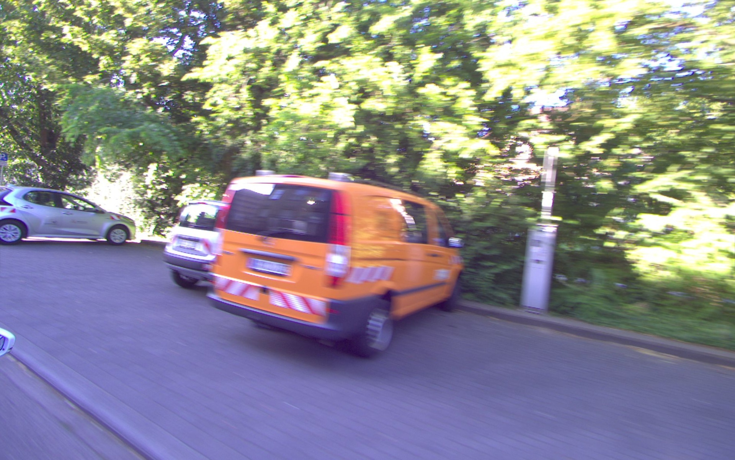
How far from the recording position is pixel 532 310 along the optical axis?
292 inches

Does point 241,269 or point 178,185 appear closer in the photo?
point 241,269

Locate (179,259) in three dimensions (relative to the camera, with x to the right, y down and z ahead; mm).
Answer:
(-3087, 300, 6143)

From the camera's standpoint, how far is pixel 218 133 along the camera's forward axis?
413 inches

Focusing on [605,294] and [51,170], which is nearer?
[605,294]

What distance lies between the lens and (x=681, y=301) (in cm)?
726

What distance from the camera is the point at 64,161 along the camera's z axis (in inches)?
798

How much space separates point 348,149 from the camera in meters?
8.68

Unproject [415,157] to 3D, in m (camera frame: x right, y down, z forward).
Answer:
(1.02, -1.76, 8.40)

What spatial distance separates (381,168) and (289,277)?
17.1 feet

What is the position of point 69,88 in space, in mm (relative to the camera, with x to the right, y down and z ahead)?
(-7021, -3413, 8837)

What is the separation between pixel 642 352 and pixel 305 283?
17.5 ft

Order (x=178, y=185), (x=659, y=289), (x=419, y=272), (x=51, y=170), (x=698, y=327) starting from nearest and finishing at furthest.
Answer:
(x=419, y=272) < (x=698, y=327) < (x=659, y=289) < (x=178, y=185) < (x=51, y=170)

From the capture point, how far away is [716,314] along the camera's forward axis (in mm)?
6638

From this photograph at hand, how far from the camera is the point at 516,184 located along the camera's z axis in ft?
28.6

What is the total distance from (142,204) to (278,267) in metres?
13.6

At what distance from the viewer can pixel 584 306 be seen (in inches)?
280

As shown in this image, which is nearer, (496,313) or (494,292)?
(496,313)

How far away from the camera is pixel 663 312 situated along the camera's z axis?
7.21 m

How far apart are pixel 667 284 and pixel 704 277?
36.1 inches

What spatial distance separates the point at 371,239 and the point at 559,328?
172 inches

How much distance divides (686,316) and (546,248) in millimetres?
2716

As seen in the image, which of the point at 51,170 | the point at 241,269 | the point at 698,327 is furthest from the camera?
the point at 51,170
